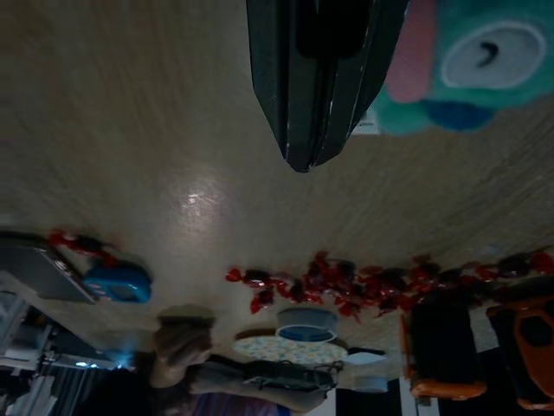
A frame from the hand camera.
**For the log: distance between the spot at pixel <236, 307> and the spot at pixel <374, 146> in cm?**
31.0cm

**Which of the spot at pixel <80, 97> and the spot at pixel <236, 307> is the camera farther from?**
the spot at pixel <236, 307>

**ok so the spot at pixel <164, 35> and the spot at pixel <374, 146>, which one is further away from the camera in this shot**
the spot at pixel <374, 146>

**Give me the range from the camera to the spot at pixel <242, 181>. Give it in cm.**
21.6cm

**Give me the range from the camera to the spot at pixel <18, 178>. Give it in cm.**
23.3cm

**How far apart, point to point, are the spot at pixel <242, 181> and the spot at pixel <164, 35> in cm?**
9.6cm

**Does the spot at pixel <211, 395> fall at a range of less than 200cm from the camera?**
yes

